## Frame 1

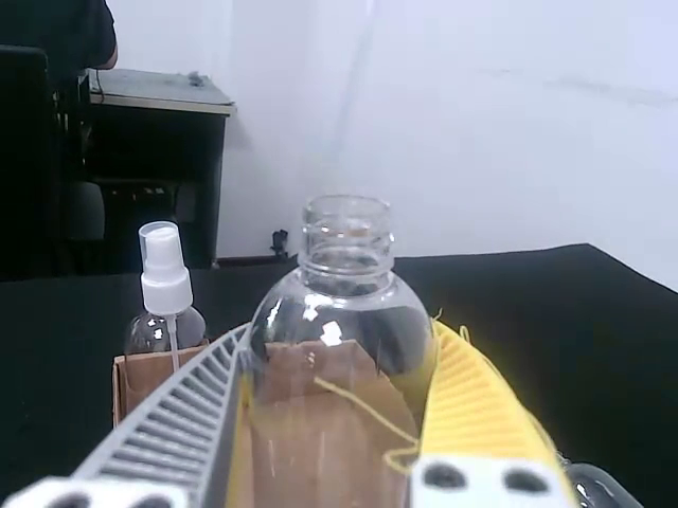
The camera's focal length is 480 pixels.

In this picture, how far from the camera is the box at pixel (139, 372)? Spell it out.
Ten inches.

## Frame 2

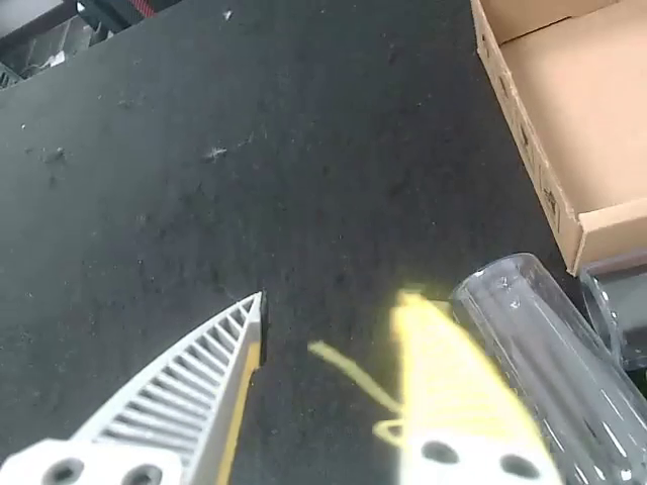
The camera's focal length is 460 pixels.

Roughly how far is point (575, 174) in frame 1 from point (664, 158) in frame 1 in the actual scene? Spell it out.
Five inches.

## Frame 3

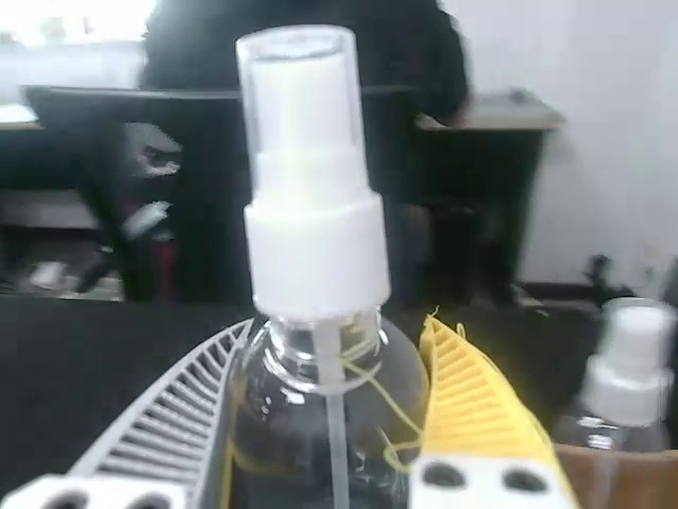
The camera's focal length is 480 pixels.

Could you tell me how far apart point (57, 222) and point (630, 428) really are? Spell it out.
Eighty-six inches.

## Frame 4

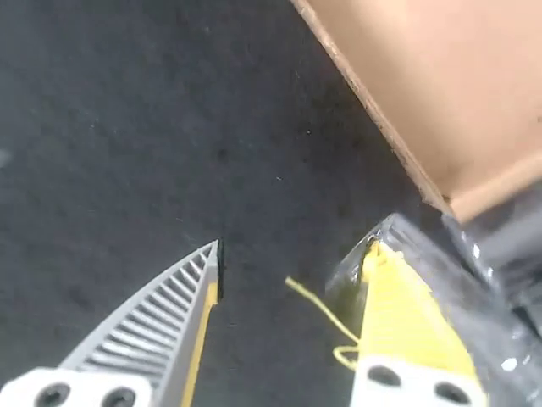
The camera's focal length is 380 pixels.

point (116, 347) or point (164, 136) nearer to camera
Point (116, 347).

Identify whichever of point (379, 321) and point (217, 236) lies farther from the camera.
Point (217, 236).

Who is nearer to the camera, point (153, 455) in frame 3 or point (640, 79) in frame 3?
Point (153, 455) in frame 3.

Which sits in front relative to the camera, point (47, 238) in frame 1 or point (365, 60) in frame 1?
Point (47, 238) in frame 1.

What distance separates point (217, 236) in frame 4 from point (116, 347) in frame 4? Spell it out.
Four inches.

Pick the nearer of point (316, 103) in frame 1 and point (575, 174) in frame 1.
Point (575, 174) in frame 1.

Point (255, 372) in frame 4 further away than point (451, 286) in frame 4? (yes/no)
Yes.

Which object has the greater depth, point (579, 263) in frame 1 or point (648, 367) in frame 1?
Point (579, 263) in frame 1.

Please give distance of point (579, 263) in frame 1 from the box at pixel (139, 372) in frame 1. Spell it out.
Twenty-seven inches.

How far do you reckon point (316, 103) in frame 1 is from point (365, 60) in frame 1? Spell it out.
Twelve inches.

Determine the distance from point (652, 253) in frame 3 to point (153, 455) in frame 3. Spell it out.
Seventy-two inches.

